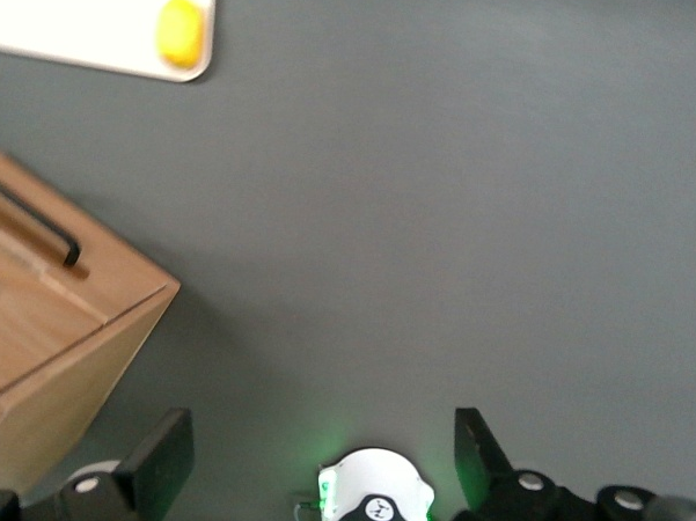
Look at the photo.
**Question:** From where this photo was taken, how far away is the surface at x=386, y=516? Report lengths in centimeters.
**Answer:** 61

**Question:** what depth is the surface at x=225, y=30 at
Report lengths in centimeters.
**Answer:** 56

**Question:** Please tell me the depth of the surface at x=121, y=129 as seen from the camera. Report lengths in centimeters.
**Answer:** 60

